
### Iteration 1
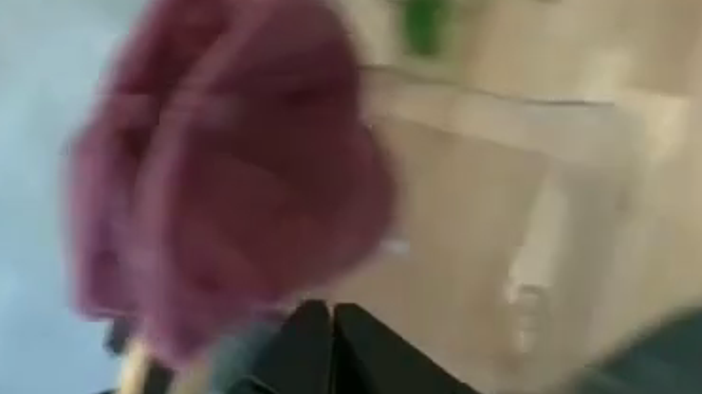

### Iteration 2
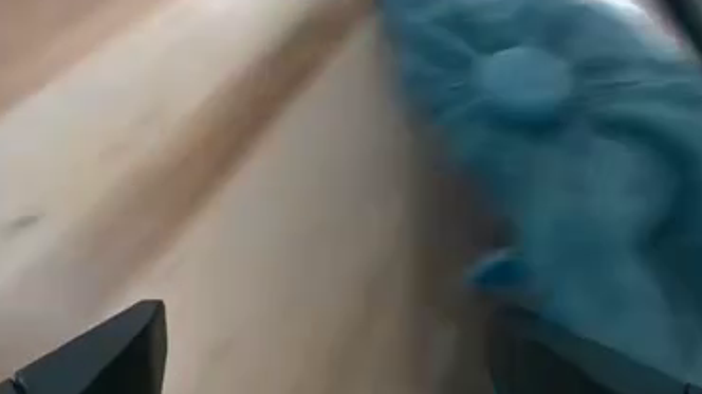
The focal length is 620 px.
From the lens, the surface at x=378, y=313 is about 196mm away.
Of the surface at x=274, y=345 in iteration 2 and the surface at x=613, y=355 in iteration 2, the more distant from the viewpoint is the surface at x=274, y=345 in iteration 2.
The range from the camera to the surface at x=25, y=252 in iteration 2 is 121mm.
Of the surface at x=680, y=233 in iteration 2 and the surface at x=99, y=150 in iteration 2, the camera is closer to the surface at x=99, y=150 in iteration 2.
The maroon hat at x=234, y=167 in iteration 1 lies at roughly 269mm from the camera.
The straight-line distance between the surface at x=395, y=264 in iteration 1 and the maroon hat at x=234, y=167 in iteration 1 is 203mm.
